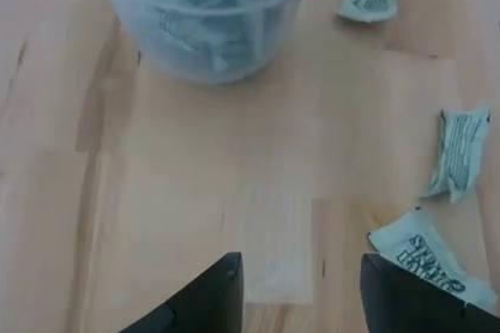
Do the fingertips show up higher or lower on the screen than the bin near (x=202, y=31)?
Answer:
Lower
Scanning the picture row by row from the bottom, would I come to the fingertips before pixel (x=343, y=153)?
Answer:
Yes
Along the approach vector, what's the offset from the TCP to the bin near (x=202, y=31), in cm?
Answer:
6.6 centimetres
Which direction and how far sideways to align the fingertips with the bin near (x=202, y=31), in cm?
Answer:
Left by 3.6 centimetres
